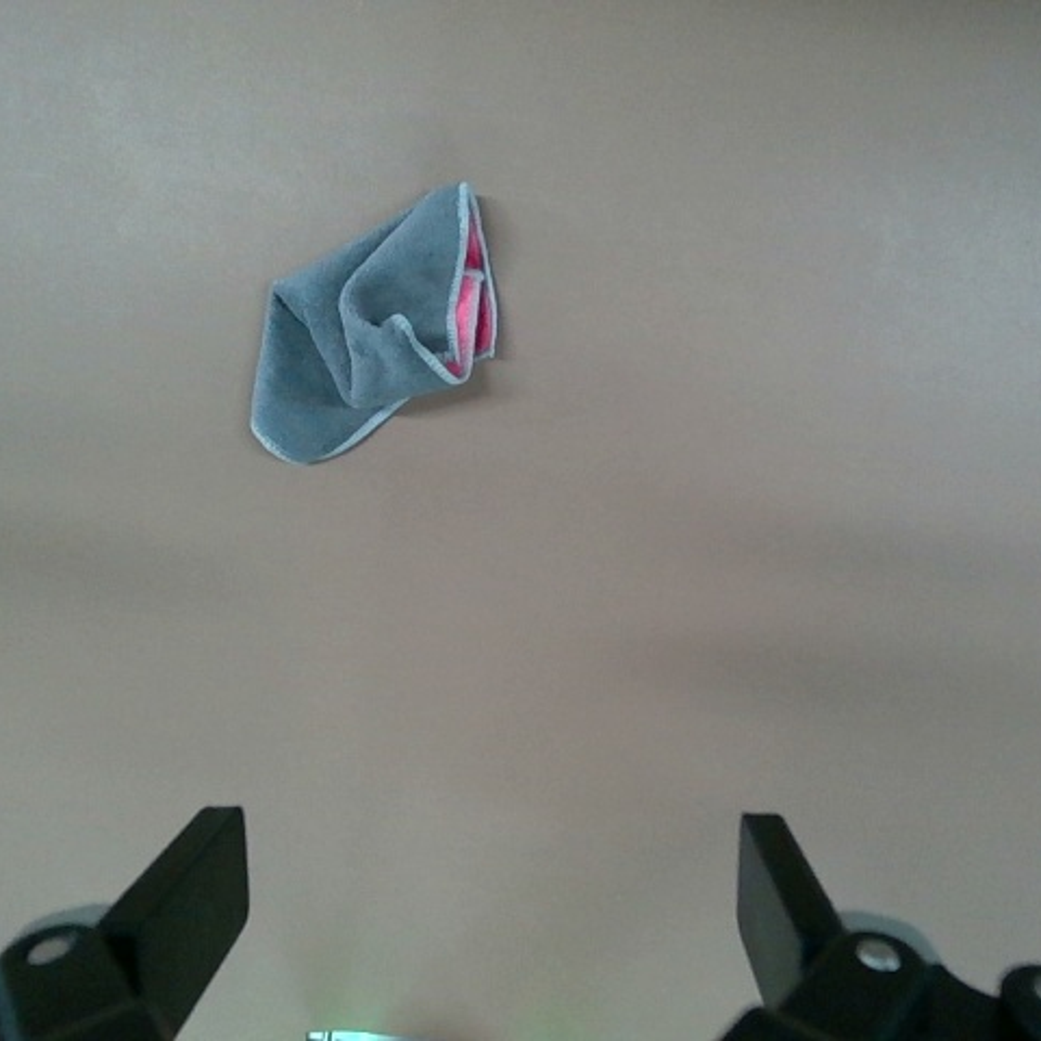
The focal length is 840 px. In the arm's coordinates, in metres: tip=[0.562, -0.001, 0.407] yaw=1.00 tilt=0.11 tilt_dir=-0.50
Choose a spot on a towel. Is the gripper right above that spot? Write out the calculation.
Towel: at (376, 328)
Where the gripper would land: (528, 477)
Error right in the picture ≈ -0.079 m
Error up in the picture ≈ 0.098 m
Picture right, in the arm's axes = (cos(yaw), sin(yaw)) = (cos(1.00), sin(1.00)) = (0.540, 0.841)
Picture up, in the arm's axes = (-sin(yaw), cos(yaw)) = (-0.841, 0.540)
Move = error right × picture right + error up × picture up = -0.079 × (0.540, 0.841) + 0.098 × (-0.841, 0.540) = (-0.125, -0.014) m
New position = tip + move = (0.562, -0.001) + (-0.125, -0.014) = (0.437, -0.015) m
Distance to move = √((-0.125)² + (-0.014)²) = 0.126 m
Lined up (within 0.02 m)? 0.126 ≥ 0.02, so no
